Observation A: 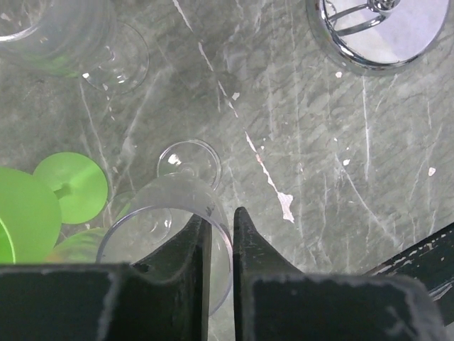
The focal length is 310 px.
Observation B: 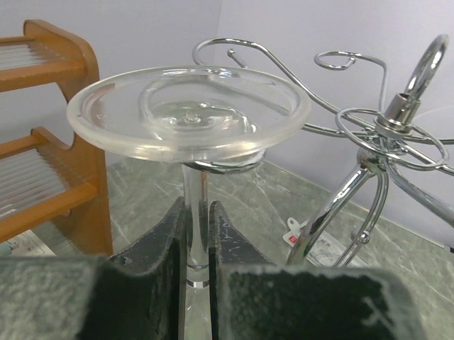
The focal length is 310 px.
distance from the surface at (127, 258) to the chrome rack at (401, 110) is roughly 143 mm
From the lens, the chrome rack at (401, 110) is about 152 mm away.
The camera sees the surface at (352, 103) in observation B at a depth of 625 mm.
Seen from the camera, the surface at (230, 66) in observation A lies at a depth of 310 mm.
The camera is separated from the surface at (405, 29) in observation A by 302 mm.
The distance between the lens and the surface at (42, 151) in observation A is 310 mm.
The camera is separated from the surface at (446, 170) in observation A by 345 mm.
